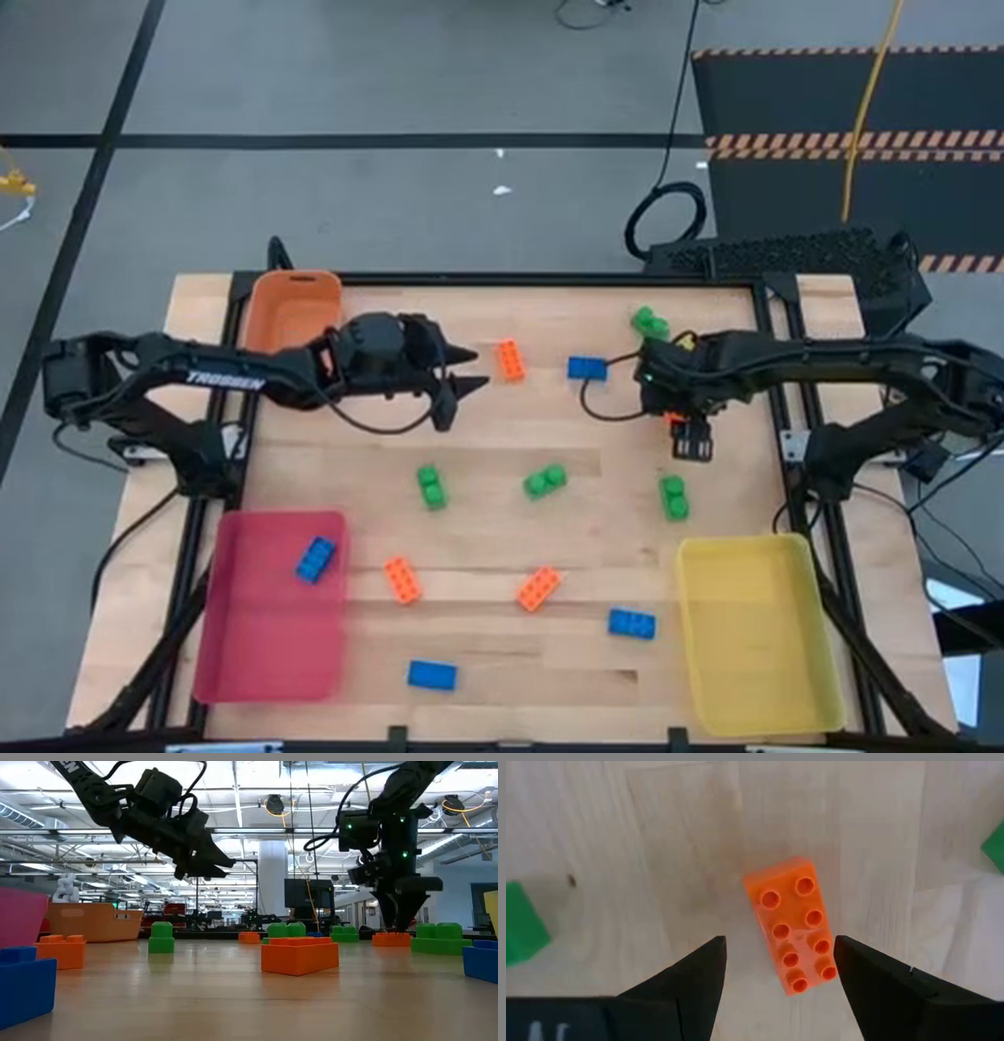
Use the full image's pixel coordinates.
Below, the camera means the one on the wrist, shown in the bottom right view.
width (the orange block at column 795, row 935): 1.1 inches
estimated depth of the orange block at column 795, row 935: 4.5 inches
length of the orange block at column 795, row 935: 2.4 inches
